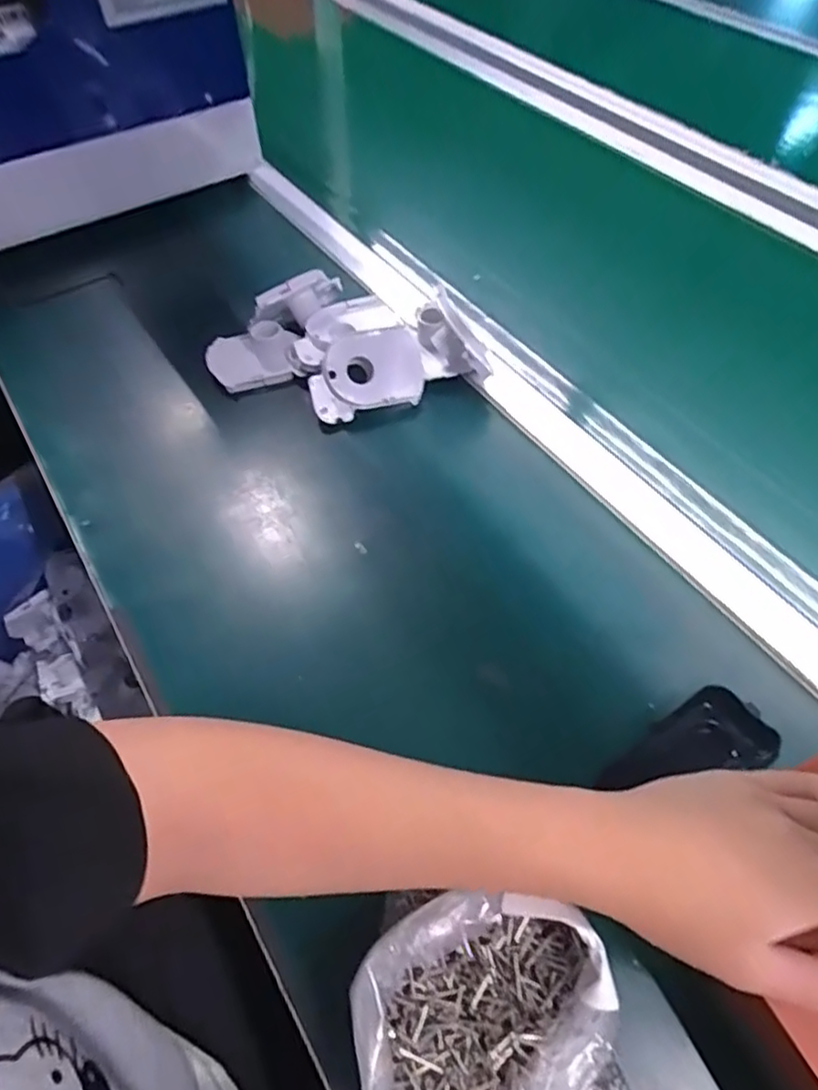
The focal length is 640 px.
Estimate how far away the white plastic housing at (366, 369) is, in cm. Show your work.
Endpoints: (308, 385), (421, 359)
True span: about 10.2 cm
Span in the image = sqrt((421 - 308)^2 + (385 - 359)^2) = 116 px
Depth = focal length * true span / span in the image = 640 * 10.2 / 116 = 56.3 cm
